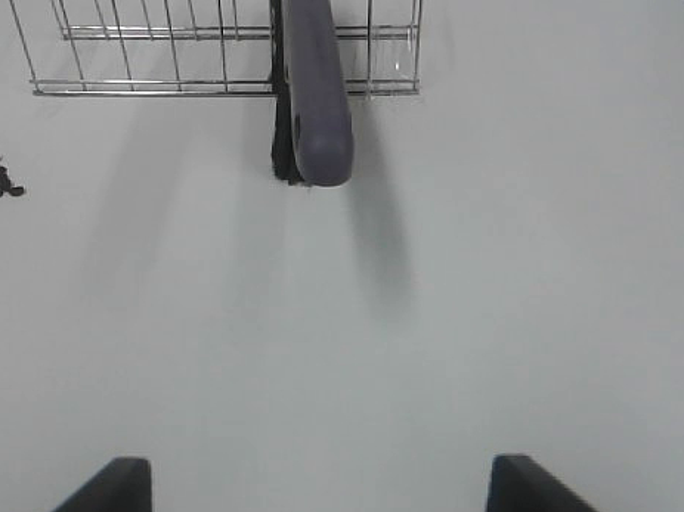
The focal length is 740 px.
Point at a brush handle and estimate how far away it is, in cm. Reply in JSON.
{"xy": [324, 149], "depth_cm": 33.8}
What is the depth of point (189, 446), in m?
0.387
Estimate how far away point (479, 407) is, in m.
0.400
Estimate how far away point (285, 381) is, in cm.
41.2
